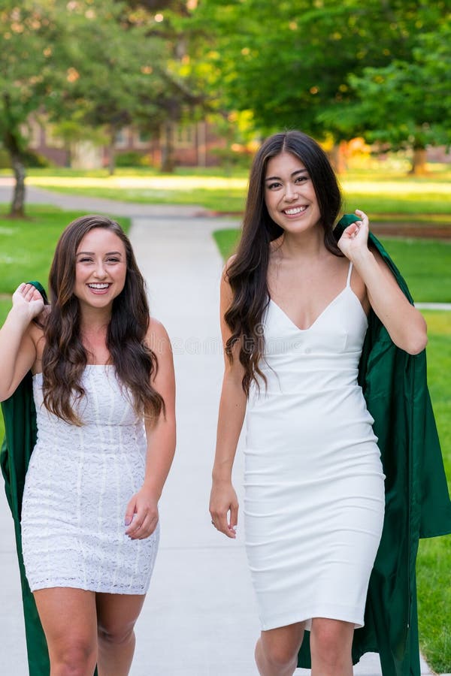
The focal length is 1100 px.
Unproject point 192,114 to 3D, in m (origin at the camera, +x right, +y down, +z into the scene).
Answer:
(-1.80, -12.05, 59.03)

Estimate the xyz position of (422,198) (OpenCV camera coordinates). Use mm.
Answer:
(6890, -4869, 38250)

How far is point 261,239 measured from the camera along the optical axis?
3615mm

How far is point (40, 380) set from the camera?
341 centimetres

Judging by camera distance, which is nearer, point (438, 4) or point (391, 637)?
point (391, 637)

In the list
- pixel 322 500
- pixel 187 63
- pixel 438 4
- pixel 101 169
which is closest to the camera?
pixel 322 500

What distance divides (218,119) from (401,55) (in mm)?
30338

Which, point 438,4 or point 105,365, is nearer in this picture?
point 105,365

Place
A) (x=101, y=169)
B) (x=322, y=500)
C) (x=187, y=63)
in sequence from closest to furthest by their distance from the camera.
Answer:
(x=322, y=500) → (x=187, y=63) → (x=101, y=169)

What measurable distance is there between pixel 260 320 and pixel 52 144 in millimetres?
76751

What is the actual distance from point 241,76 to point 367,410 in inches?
919

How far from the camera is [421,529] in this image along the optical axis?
11.5 ft

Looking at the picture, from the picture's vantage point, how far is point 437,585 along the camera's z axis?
17.2ft

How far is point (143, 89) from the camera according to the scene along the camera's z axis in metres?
29.3

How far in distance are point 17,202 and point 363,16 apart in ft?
31.3

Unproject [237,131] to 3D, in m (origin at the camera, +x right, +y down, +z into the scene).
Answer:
(0.61, -10.23, 54.31)

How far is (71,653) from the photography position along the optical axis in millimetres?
3059

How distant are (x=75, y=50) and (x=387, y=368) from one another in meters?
22.9

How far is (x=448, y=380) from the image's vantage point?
10.0m

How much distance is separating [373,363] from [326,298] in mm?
258

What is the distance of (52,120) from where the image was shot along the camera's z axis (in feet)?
89.1

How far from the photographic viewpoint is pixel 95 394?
331 centimetres

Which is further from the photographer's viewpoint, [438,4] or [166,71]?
[166,71]
